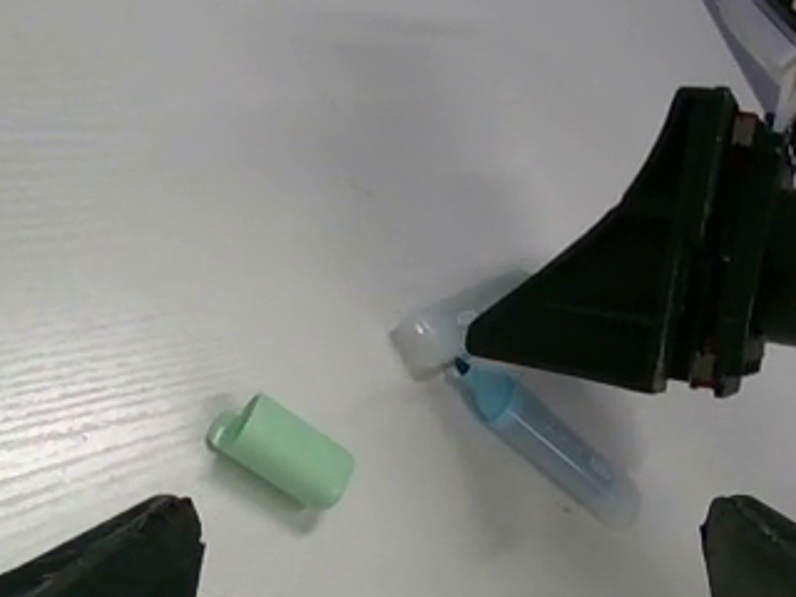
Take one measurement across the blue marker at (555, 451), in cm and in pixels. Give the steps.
Physical size: about 10.3 cm
Edge pixels: (455, 362), (632, 519)
Size in pixels = sqrt((632 - 455)^2 + (519 - 362)^2) = 237 px
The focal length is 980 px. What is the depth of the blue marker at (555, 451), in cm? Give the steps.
Depth = focal length * physical size / size in pixels = 980 * 10.3 / 237 = 42.6 cm
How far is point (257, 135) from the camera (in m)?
0.374
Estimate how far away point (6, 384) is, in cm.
27.3
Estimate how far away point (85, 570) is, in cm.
10.9
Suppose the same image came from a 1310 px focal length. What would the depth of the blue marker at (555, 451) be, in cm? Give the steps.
Depth = focal length * physical size / size in pixels = 1310 * 10.3 / 237 = 56.9 cm
